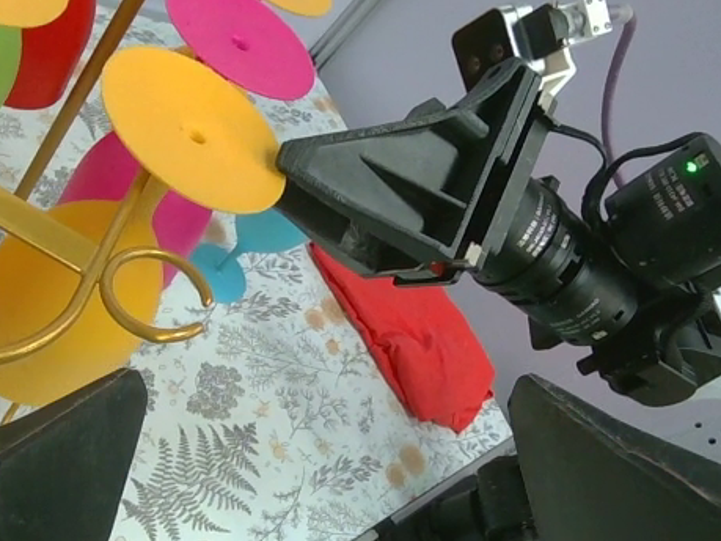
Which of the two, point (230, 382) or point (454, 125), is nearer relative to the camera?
point (454, 125)

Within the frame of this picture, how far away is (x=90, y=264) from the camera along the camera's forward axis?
0.173 m

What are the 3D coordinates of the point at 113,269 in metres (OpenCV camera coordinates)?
(-0.073, 0.000, 0.179)

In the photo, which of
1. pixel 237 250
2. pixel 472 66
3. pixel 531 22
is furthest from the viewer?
pixel 237 250

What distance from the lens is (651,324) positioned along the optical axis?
328mm

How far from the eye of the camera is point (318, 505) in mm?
585

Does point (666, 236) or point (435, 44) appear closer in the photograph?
point (666, 236)

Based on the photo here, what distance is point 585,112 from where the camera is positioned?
862 mm

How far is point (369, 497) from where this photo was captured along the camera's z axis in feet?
2.090

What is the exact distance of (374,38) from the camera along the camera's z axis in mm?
1060

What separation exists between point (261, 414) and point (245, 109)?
41.6cm

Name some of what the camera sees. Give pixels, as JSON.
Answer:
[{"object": "gold wire wine glass rack", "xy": [19, 217]}]

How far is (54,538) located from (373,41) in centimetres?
105.9

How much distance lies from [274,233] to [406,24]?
0.604m

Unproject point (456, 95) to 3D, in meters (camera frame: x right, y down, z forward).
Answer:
(0.148, -0.272, 0.978)

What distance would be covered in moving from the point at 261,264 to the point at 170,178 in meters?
0.531

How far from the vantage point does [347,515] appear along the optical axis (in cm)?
60.4

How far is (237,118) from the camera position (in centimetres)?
23.7
